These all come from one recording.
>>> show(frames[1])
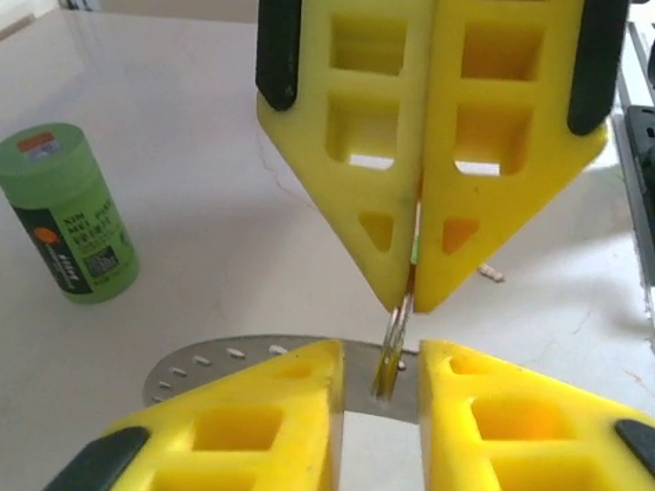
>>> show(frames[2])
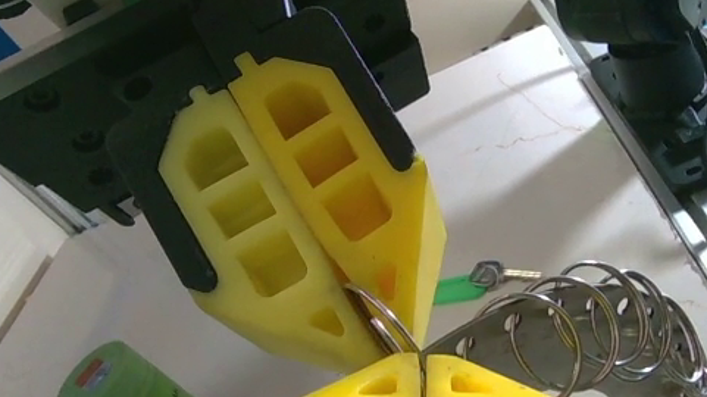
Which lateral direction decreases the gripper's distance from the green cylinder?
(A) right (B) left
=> (B)
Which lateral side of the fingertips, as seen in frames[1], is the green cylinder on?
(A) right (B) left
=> (B)
